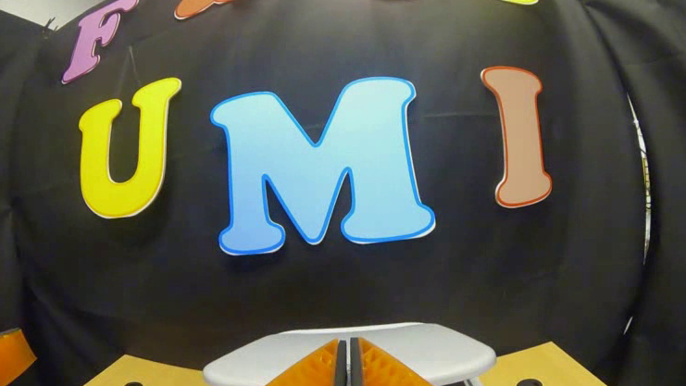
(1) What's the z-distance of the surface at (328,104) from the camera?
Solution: ~18.4in
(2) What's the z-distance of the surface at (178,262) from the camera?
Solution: ~18.7in
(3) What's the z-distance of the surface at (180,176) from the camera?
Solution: ~18.5in
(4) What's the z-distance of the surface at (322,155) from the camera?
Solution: ~17.9in
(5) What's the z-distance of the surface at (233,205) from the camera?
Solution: ~18.1in
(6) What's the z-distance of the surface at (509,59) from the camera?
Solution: ~18.3in
